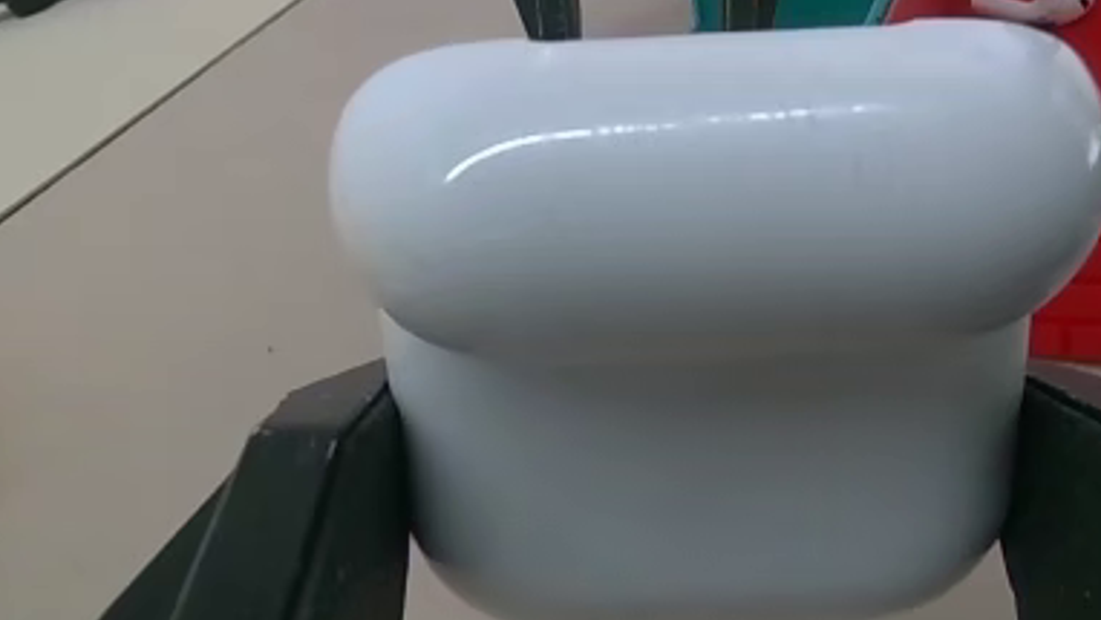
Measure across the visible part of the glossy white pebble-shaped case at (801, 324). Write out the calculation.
True span ≈ 4.5 cm
Endpoints: (388, 344), (1030, 313)
Apparent span = √((1030 − 388)² + (344 − 313)²) = 643 px
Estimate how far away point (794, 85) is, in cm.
7.0
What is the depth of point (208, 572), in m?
0.068
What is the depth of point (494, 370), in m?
0.082
